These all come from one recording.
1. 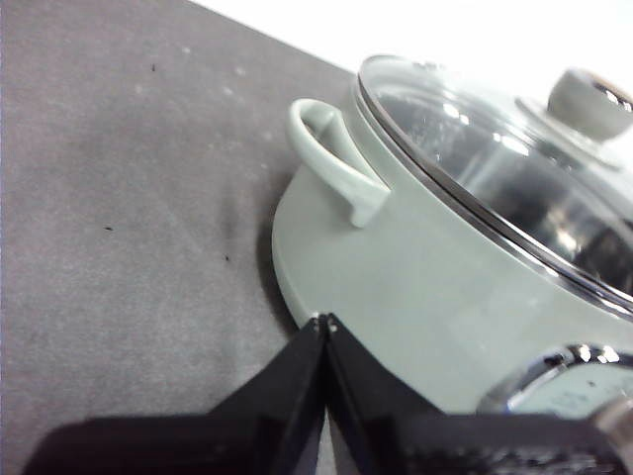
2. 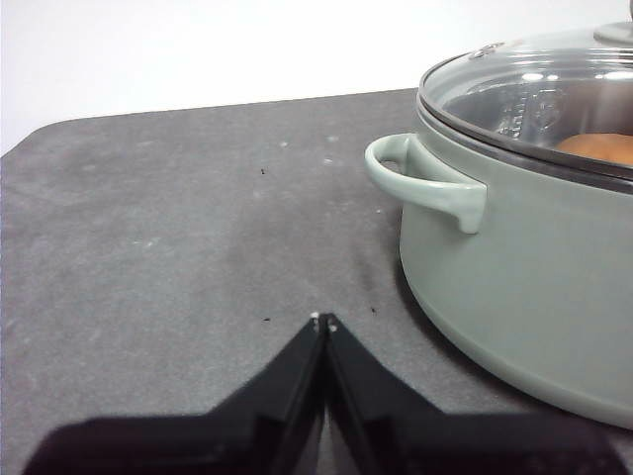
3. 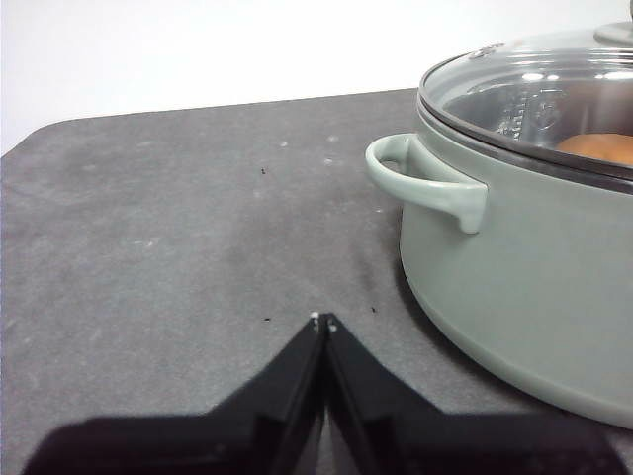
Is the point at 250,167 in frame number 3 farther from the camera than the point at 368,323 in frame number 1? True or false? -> True.
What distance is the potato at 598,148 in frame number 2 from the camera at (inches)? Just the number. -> 11.0
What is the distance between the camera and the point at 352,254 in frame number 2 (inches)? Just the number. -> 14.4
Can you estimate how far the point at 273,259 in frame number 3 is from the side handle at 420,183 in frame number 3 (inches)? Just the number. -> 7.7
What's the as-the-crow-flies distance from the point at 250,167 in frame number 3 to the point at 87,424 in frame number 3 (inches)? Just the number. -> 18.9
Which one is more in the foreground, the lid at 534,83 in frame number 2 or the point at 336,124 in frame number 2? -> lid at 534,83 in frame number 2
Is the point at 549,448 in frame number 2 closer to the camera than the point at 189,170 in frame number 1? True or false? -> True.
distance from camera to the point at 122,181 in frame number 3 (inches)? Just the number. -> 20.0
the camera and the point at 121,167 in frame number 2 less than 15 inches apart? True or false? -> False.
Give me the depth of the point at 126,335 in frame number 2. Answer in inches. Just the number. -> 11.9
